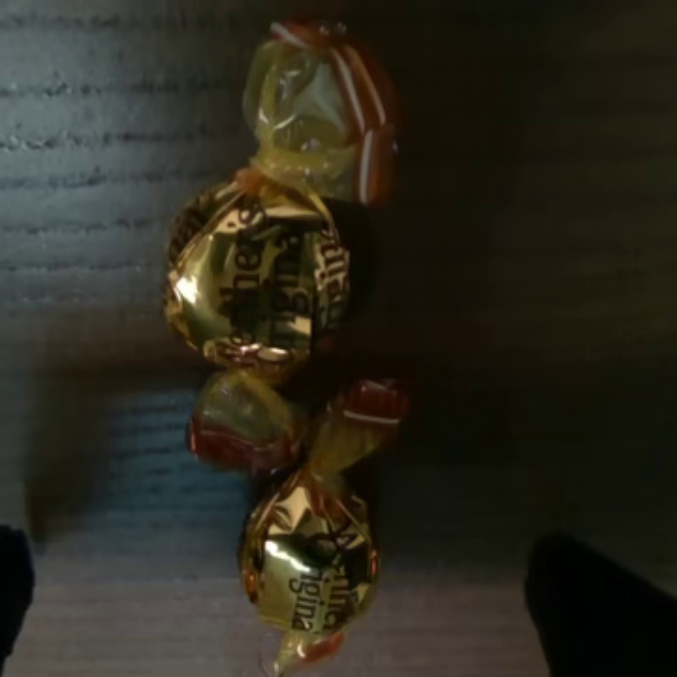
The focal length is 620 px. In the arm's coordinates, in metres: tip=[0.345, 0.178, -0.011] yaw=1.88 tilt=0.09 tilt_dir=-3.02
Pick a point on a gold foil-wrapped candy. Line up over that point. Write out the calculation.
Gold foil-wrapped candy: at (318, 87)
Spot straight below the gripper: (286, 533)
Error right in the image ≈ 0.002 m
Error up in the image ≈ 0.066 m
Image right, in the arm's axes = (cos(yaw), sin(yaw)) = (cos(1.88), sin(1.88)) = (-0.304, 0.953)
Image up, in the arm's axes = (-sin(yaw), cos(yaw)) = (-0.953, -0.304)
Move = error right * image right + error up * image up = 0.002 * (-0.304, 0.953) + 0.066 * (-0.953, -0.304) = (-0.064, -0.018) m
Target = tip + move = (0.345, 0.178) + (-0.064, -0.018) = (0.281, 0.160) m
Distance to move = sqrt((-0.064)^2 + (-0.018)^2) = 0.066 m
Lined up before the move (within 0.02 m)? 0.066 >= 0.02, so no
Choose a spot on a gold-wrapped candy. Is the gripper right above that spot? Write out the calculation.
Gold-wrapped candy: at (256, 252)
Spot straight below the gripper: (286, 533)
Error right in the image ≈ -0.004 m
Error up in the image ≈ 0.049 m
Image right, in the arm's axes = (cos(yaw), sin(yaw)) = (cos(1.88), sin(1.88)) = (-0.304, 0.953)
Image up, in the arm's axes = (-sin(yaw), cos(yaw)) = (-0.953, -0.304)
Move = error right * image right + error up * image up = -0.004 * (-0.304, 0.953) + 0.049 * (-0.953, -0.304) = (-0.045, -0.019) m
Target = tip + move = (0.345, 0.178) + (-0.045, -0.019) = (0.300, 0.159) m
Distance to move = sqrt((-0.045)^2 + (-0.019)^2) = 0.049 m
Lined up (within 0.02 m)? 0.049 >= 0.02, so no
